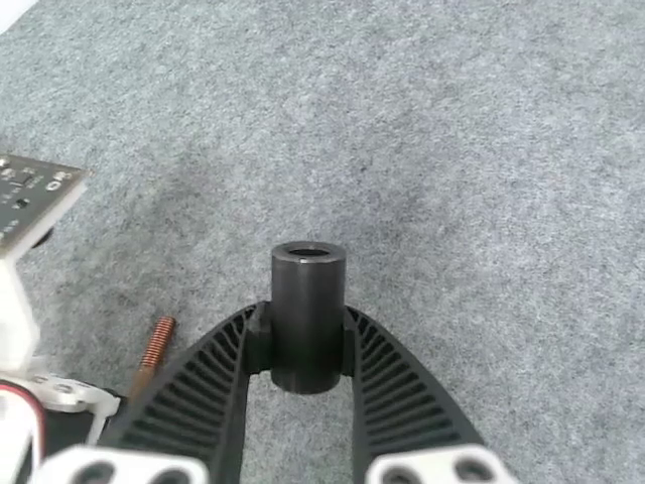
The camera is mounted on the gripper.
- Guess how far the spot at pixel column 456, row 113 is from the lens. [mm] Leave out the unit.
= 267
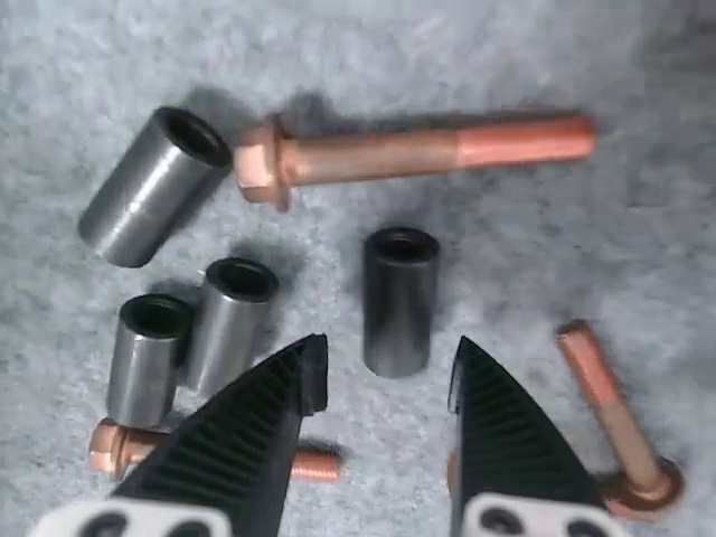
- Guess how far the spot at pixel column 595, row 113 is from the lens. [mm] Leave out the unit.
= 108
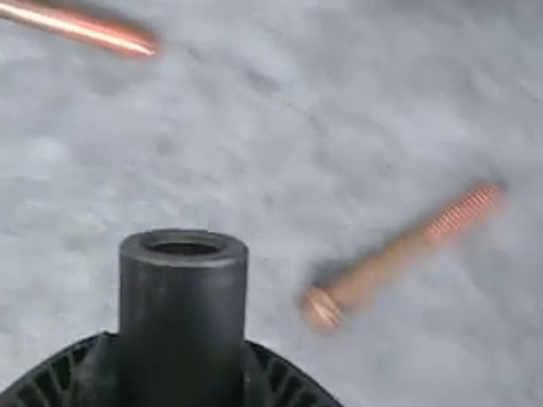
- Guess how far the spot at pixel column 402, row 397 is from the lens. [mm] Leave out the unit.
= 271
